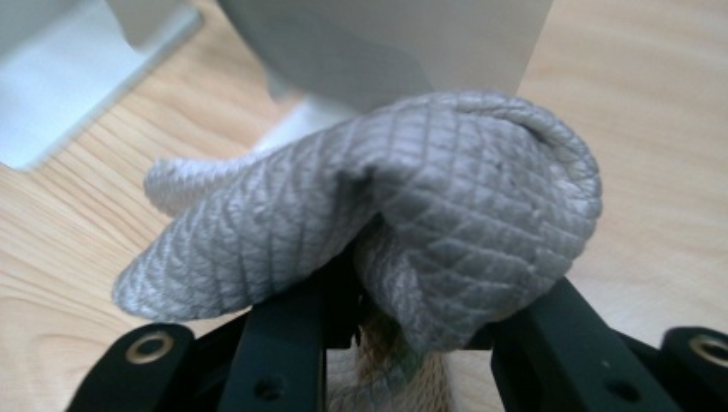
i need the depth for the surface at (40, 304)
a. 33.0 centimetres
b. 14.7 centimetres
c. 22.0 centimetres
b
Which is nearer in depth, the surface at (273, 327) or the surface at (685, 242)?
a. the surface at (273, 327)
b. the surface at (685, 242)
a
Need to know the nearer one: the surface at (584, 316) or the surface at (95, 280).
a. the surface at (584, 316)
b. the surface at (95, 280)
a
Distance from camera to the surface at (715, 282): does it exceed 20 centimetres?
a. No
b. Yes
a
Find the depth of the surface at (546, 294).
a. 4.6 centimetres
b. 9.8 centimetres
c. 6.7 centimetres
c
